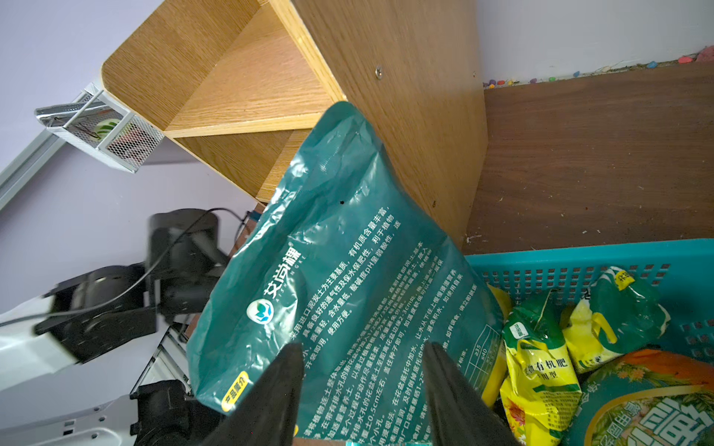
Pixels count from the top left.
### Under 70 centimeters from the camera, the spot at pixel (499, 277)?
Yes.

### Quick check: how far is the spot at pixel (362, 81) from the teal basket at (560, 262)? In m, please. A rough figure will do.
0.26 meters.

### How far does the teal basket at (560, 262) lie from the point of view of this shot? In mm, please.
253 millimeters.

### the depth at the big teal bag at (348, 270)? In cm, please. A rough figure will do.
17 centimeters.

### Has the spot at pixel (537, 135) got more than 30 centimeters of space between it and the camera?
Yes.

